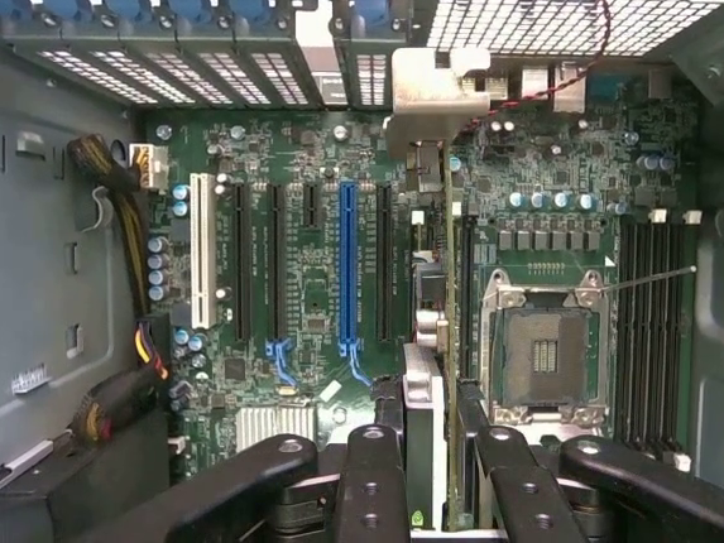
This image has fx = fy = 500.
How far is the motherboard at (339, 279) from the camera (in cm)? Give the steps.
True size ≈ 27.5 cm
Edges: (150, 295), (624, 256)
Apparent size = √((624 − 150)² + (295 − 256)²) = 476 px
Depth = focal length × true size / apparent size = 500 × 27.5 / 476 = 28.9 cm
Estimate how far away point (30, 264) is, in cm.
20.0
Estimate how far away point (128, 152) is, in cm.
27.6
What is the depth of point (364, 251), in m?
0.287
